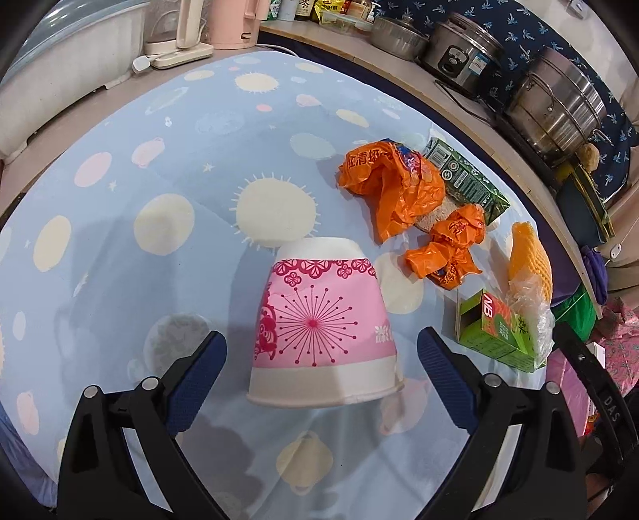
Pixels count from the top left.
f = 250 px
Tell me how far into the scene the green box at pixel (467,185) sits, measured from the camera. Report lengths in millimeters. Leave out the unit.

232

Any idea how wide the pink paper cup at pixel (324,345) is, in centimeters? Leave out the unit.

6.6

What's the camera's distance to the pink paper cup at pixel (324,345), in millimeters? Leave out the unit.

106

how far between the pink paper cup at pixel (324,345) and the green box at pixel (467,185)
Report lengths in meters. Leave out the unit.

0.239

